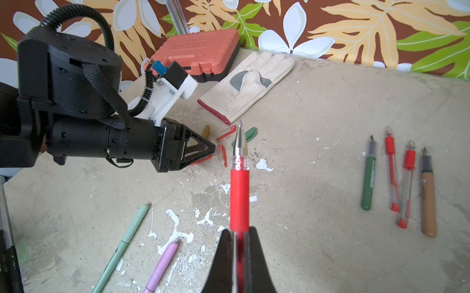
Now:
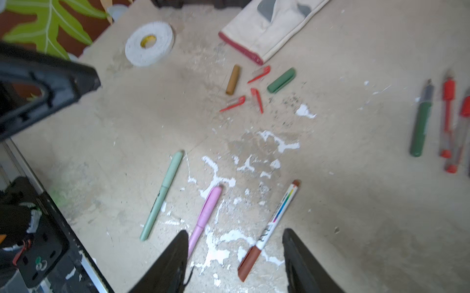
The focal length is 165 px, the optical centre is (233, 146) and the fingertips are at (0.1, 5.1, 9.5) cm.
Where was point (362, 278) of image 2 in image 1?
out of view
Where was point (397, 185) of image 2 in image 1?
[351, 242]
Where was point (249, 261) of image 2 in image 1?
out of view
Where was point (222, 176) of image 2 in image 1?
[181, 230]
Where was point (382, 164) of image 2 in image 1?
[335, 218]
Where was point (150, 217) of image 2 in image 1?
[102, 277]
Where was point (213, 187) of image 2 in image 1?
[170, 243]
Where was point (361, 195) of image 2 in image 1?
[315, 253]
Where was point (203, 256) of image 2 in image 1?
out of view
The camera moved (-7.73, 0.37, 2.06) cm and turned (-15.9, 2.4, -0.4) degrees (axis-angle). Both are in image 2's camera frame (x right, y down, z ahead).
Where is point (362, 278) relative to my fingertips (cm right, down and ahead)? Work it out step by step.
Same point in image 1: out of view, so can't triangulate
Depth by eye ≈ 19.6 cm
Right of the camera ≈ 15.3 cm
Down from the camera ≈ 14.8 cm
Offset = (right, down, depth) - fingertips = (15.3, 14.8, 19.6) - (0.1, 5.1, 9.5) = (15.2, 9.7, 10.1) cm
Between the fingers? no
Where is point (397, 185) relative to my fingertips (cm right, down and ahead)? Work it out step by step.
Same point in image 1: (351, 242)
Lens distortion: small
Without the rotation = (351, 242) rotated by (15.9, -2.4, 0.4) degrees = (329, 187)
Shift in x = 329 - 397 = -68 px
Pixels from centre = 329 - 233 = 96 px
Depth = (focal length · move right - pixels from centre · move ahead) / shift = (165 · (-7.73) - 96 · 2.06) / (-68) = (-1275.45 - 197.76) / (-68) = -1473.21 / (-68) = 21.7 cm
Right of the camera ≈ 21.5 cm
Down from the camera ≈ 4.9 cm
Offset = (right, down, depth) - fingertips = (21.5, 4.9, 21.7) - (0.1, 5.1, 9.5) = (21.4, -0.2, 12.2) cm
Between the fingers? no
